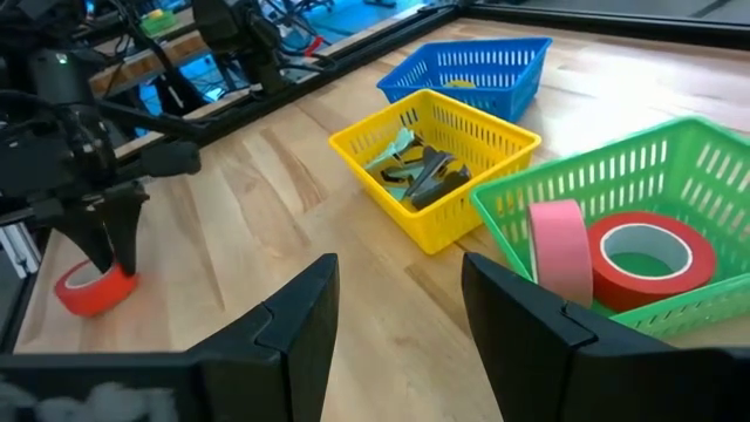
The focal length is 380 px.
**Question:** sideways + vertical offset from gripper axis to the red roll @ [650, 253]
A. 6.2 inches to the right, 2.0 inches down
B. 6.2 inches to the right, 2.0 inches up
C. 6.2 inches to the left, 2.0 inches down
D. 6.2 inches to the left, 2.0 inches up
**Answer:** A.

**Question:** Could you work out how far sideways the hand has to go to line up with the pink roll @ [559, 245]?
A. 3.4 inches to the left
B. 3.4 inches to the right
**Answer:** B.

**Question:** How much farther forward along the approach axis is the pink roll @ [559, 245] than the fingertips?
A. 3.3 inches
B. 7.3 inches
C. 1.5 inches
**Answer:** A.

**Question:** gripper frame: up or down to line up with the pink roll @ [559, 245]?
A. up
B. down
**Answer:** B.

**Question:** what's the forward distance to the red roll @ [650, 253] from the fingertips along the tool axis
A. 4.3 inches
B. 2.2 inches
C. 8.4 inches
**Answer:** A.

